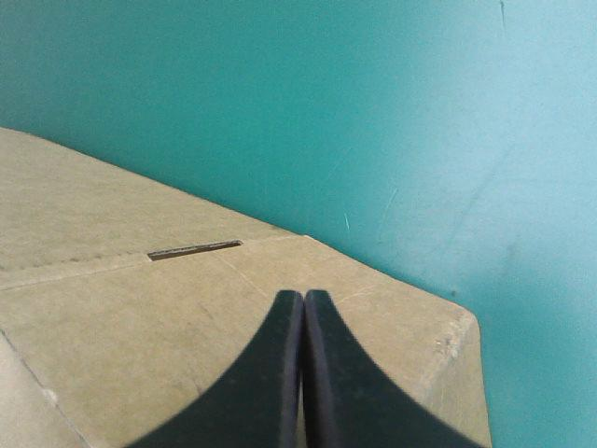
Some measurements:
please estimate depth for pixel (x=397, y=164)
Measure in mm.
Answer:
283 millimetres
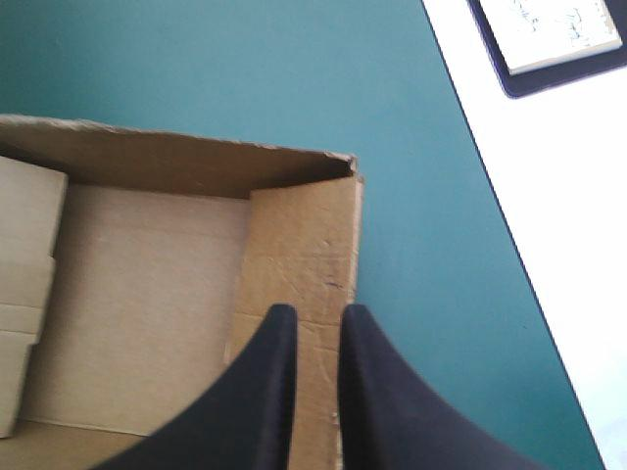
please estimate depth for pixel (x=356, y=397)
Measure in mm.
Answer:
89 millimetres
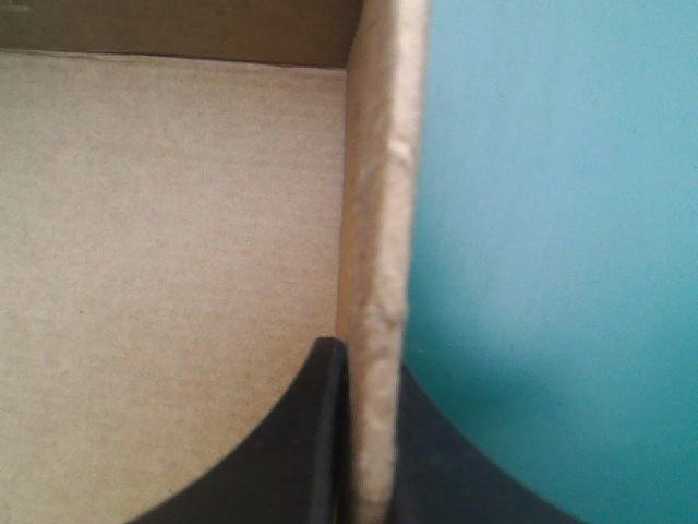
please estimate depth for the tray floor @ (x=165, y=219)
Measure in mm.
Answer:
174 millimetres
